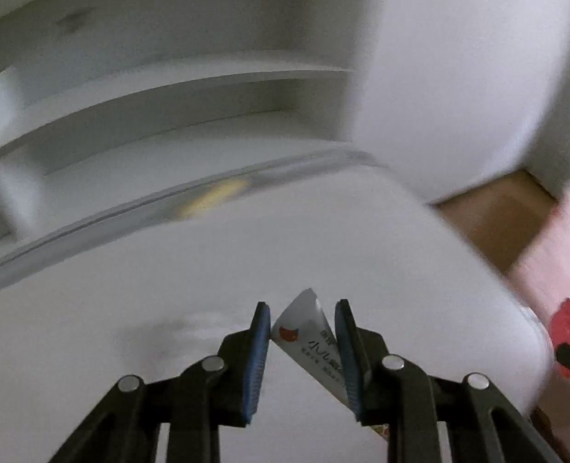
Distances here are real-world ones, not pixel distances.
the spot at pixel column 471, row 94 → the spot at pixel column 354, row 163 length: 83 cm
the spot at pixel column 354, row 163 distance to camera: 39 cm
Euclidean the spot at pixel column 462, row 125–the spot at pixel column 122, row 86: 114 cm
